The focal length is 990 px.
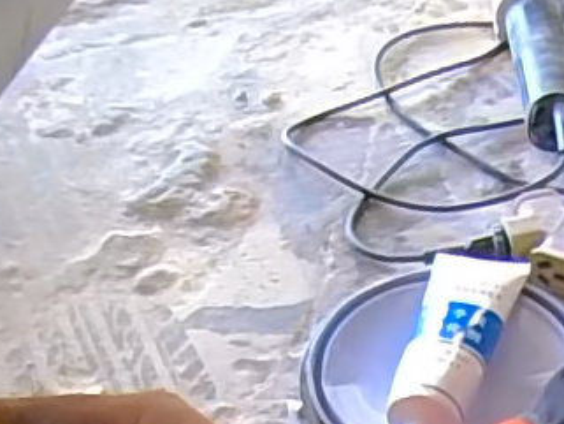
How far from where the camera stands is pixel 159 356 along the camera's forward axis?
78.8cm

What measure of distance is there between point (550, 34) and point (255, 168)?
0.324m

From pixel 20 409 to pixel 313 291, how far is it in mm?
515

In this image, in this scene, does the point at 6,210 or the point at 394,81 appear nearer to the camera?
the point at 6,210

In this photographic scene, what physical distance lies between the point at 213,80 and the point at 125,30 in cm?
18.0

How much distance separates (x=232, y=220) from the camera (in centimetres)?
90.5

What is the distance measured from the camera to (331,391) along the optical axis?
0.514 meters

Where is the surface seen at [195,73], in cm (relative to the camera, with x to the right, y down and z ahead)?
(-9.9, -16.0, 115.2)

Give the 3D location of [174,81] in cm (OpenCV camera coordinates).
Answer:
(-12.2, -14.8, 113.8)

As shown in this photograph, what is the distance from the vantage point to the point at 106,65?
3.874 feet

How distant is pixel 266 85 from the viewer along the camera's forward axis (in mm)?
1098

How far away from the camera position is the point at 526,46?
38.14 inches

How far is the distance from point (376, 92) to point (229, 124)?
0.536 ft

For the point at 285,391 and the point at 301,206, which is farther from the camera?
the point at 301,206

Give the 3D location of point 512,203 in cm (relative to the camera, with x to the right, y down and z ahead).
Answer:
(19.6, -0.8, 83.6)

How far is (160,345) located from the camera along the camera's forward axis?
796 mm

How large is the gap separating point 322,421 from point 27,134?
0.677 metres

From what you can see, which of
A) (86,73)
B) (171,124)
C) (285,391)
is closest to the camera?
(285,391)

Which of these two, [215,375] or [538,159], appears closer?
[215,375]

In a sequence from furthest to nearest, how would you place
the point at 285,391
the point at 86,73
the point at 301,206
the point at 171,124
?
the point at 86,73
the point at 171,124
the point at 301,206
the point at 285,391

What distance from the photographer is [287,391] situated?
738 millimetres

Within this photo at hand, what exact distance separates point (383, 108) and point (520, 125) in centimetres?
14.6

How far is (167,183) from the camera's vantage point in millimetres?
959
